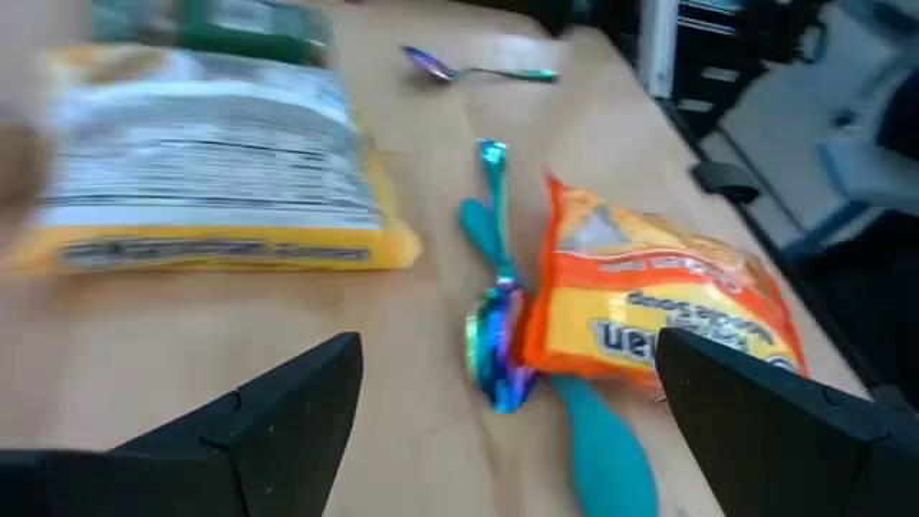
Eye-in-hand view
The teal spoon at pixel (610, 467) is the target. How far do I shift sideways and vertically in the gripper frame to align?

0.047 m right, 0.079 m down

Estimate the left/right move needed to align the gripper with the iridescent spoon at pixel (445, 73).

0.023 m left

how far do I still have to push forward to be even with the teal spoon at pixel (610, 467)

0.044 m

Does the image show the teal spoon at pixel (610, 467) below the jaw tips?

yes

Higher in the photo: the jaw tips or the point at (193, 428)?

the jaw tips

